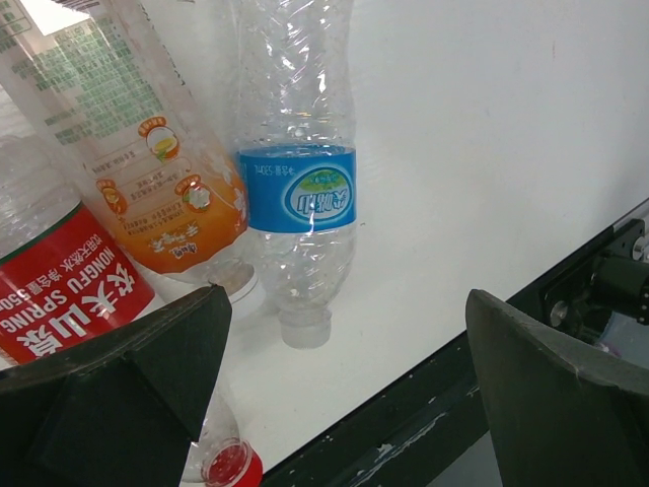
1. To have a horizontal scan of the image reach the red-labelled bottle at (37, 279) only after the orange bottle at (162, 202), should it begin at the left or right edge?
right
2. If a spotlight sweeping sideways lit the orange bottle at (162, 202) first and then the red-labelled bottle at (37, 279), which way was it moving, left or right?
left
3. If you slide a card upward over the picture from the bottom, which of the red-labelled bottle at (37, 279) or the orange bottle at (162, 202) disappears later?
the orange bottle
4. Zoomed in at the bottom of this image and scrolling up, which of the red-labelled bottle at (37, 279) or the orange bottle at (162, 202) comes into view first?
the red-labelled bottle
